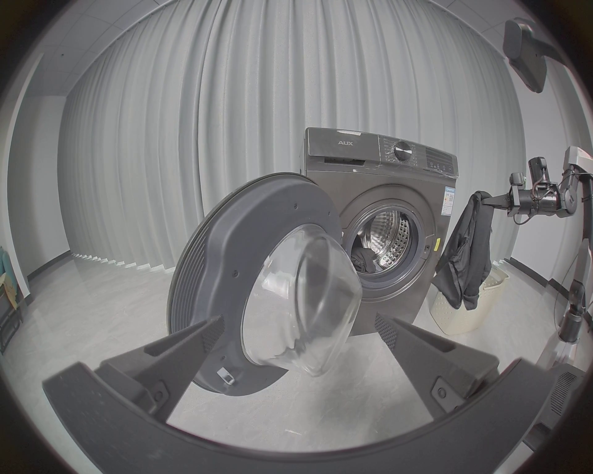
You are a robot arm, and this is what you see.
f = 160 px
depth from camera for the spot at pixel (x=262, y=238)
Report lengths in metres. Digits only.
0.195

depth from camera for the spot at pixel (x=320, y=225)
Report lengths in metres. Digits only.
0.325

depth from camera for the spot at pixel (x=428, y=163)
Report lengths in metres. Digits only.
0.415

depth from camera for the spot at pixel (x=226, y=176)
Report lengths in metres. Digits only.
0.923

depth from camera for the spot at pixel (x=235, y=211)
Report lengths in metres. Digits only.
0.168

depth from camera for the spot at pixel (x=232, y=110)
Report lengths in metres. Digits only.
0.781

